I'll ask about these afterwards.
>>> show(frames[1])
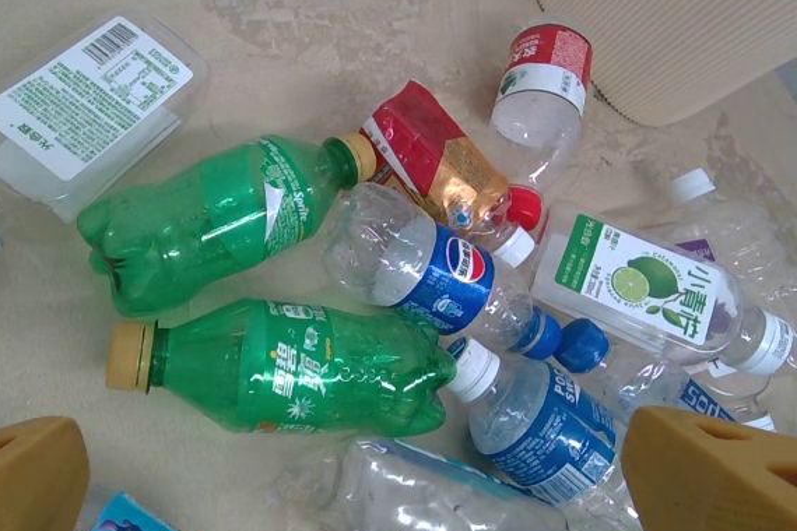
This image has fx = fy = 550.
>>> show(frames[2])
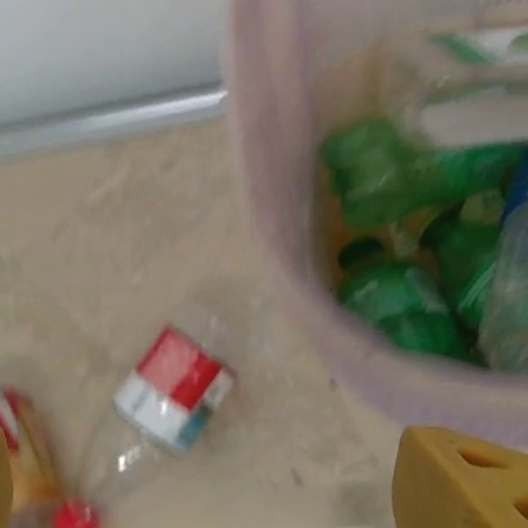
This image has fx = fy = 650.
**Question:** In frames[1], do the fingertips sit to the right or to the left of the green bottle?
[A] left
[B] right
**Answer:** [B] right

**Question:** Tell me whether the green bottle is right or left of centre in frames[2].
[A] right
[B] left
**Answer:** [A] right

